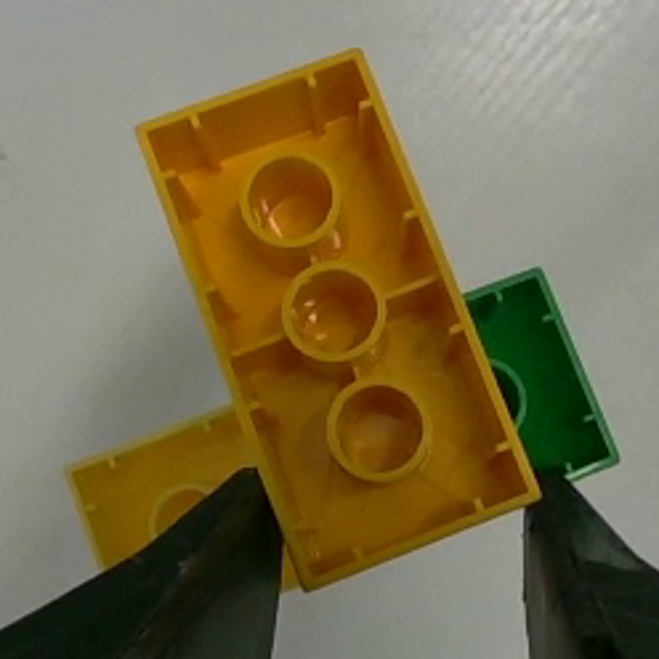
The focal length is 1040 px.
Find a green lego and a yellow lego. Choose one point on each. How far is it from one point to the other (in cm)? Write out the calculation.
Green lego: pixel (535, 365), depth: about 16.2 cm
Yellow lego: pixel (376, 426), depth: about 14.2 cm
Gap across the image: about 2.5 cm
Depth gap = 16.2 - 14.2 = 2.0 cm
Distance = sqrt(gap across the image^2 + depth gap^2) = sqrt(2.5^2 + 2.0^2) = 3.2 cm
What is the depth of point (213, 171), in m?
0.146
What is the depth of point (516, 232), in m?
0.257
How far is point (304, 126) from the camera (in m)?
0.148
